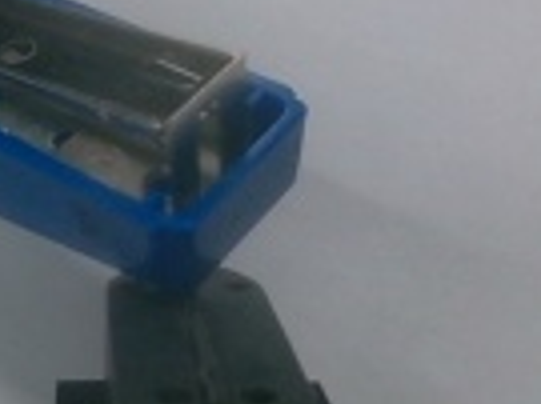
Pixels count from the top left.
> Would the point at (162,310) be more than 0.07 m from the camera in this shot?
yes
> From where the camera sits, does the point at (138,298) lie nearer than the point at (322,38)?
yes
> what is distance of the point at (434,178) to the camera
No need to be exact. Answer in a sentence.
Its depth is about 0.16 m.
> Quick sanity check: the point at (430,226) more than 0.069 m out from the camera?
yes
> Work out how far the point at (462,82) is from the camera's viewpoint. No need to be exact. Answer in a sentence.
That's 0.17 m.
> From this vantage point, how far off is the point at (350,330)? No need to be exact. Tell me briefly.
Roughly 0.13 m from the viewpoint.
> How far are the point at (462,82) and the point at (322,38) from each other? No need to be exact. Answer in a sentence.
The distance is about 0.03 m.
